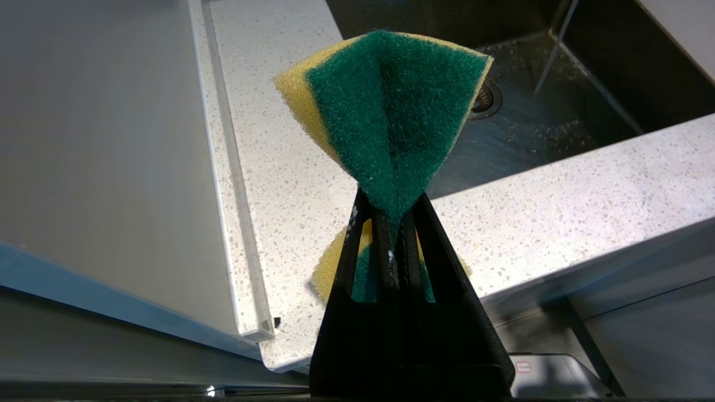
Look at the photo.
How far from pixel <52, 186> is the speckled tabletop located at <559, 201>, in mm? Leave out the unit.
368

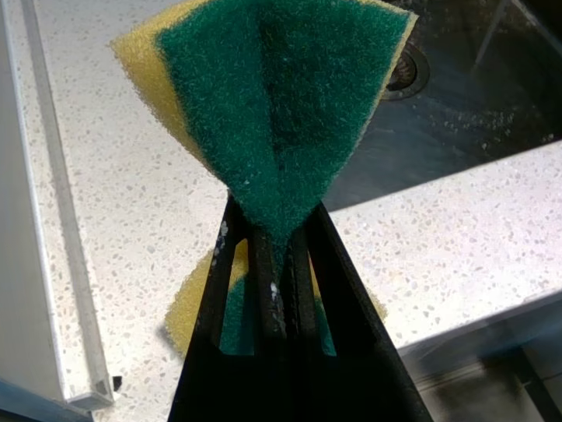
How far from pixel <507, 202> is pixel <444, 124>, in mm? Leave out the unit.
347

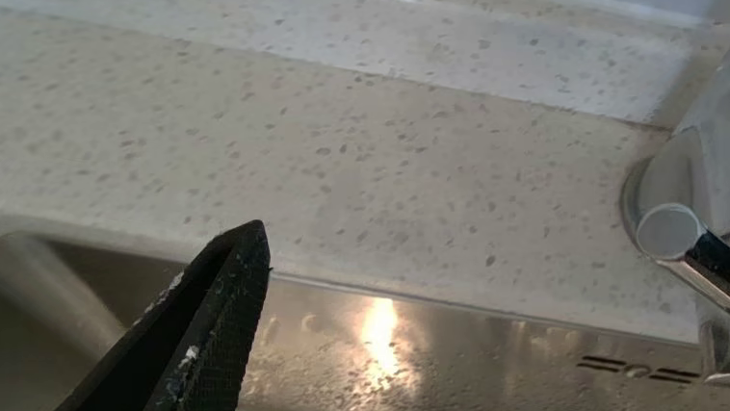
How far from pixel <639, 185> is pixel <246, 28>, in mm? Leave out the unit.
179

